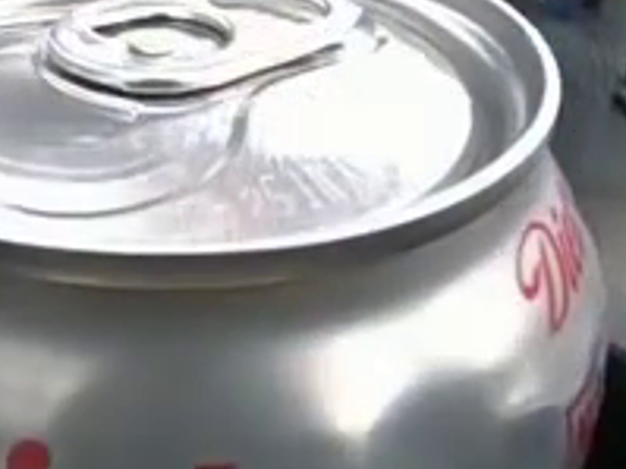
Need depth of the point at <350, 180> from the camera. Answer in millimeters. 70
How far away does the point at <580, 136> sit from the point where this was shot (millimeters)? 3362
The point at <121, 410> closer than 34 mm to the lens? no
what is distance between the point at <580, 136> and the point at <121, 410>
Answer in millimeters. 3411
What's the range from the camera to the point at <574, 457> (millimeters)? 69
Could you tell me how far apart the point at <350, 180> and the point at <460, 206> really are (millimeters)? 7
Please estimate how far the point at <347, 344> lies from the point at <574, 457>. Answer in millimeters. 16
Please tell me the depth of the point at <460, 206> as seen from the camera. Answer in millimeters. 67
